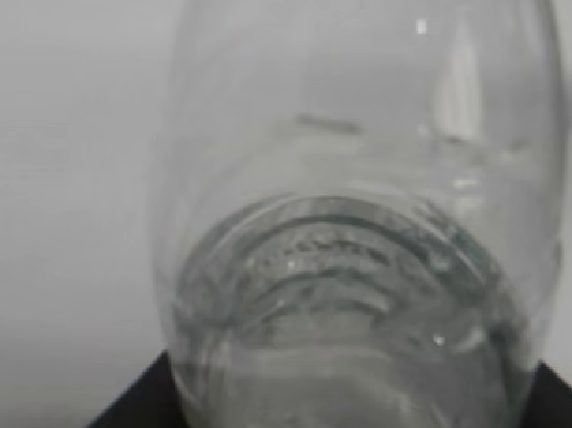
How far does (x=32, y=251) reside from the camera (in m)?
0.23

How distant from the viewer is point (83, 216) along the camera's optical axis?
0.825ft

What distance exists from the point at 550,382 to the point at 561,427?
1.1cm

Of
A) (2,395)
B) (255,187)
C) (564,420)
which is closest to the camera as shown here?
(564,420)

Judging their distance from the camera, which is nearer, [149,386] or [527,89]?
[149,386]

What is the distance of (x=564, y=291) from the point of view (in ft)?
0.74

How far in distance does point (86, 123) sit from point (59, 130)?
12 mm

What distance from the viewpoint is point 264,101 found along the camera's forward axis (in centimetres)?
31.0

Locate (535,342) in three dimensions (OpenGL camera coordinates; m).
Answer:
(0.078, -0.040, -0.206)

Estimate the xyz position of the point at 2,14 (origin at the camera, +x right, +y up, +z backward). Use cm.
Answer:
(-15.1, 10.7, -36.9)

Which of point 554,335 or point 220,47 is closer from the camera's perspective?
point 554,335

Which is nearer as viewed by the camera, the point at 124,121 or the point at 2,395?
the point at 2,395

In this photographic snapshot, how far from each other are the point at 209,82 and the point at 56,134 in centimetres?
7.4

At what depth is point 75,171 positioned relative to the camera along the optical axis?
0.27m

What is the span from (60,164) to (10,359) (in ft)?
0.32

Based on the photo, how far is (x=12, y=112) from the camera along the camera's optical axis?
0.980ft

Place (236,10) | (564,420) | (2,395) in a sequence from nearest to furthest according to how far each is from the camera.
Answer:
(564,420), (2,395), (236,10)

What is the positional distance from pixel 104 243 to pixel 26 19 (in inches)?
7.29

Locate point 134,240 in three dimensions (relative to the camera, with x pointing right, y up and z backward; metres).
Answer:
(-0.054, -0.009, -0.244)

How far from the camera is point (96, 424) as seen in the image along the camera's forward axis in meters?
0.09

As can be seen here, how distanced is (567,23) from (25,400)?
0.37 meters

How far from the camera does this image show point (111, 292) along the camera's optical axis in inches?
8.79

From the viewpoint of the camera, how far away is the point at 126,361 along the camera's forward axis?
202mm
